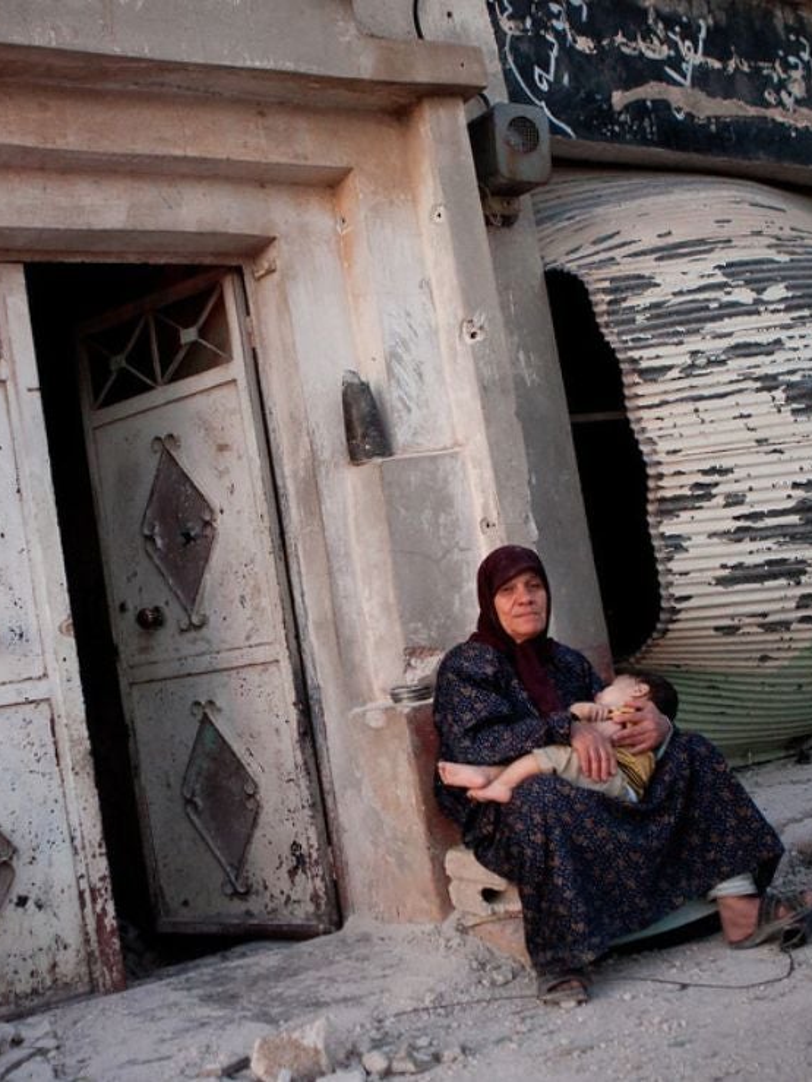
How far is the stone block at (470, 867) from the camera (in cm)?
404.7
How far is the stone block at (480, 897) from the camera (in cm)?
400.0
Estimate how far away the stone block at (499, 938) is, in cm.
396.3
